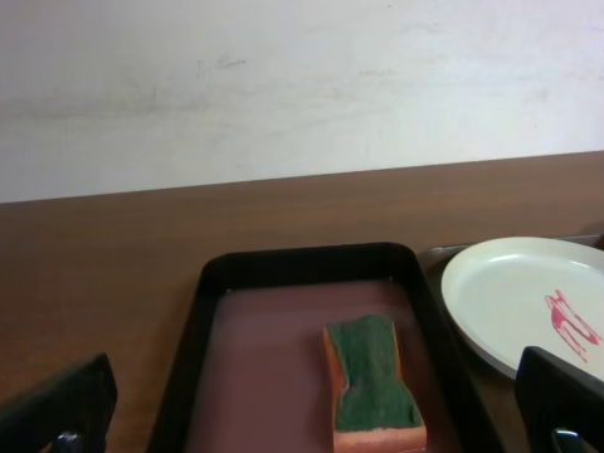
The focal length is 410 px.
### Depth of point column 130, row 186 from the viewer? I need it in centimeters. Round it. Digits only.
62

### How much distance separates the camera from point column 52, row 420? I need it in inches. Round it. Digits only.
3

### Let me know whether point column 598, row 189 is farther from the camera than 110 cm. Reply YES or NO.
NO

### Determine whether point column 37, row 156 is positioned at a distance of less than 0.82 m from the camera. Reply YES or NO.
YES

